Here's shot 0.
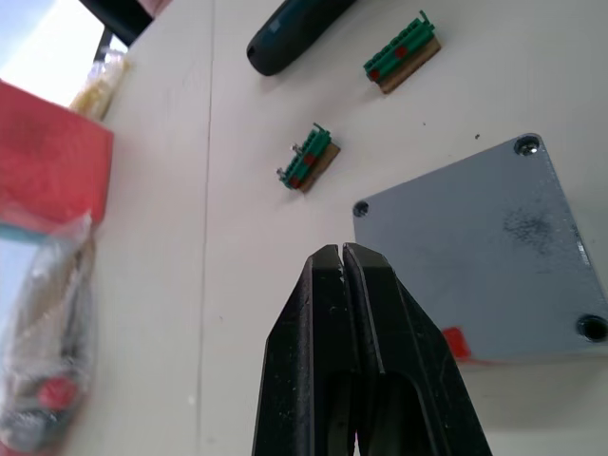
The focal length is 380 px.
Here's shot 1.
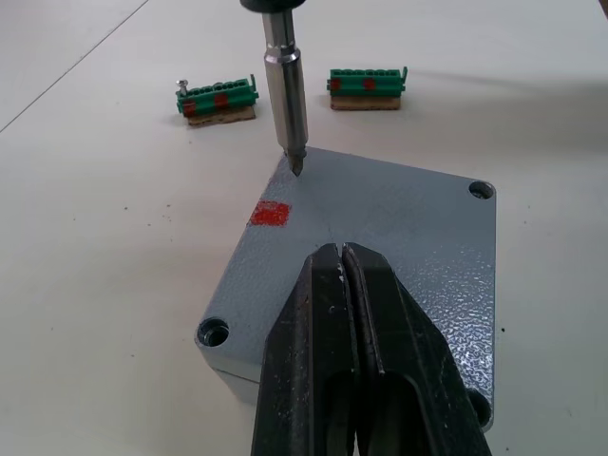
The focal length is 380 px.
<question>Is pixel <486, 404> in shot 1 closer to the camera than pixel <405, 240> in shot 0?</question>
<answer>yes</answer>
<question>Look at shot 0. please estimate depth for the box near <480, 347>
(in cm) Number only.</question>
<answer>11.1</answer>
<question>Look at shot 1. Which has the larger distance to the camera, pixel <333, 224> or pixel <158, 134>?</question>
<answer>pixel <158, 134></answer>
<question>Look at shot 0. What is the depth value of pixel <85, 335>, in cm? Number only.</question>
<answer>40.4</answer>
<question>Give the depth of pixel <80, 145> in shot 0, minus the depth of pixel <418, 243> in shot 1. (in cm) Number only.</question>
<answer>38.7</answer>
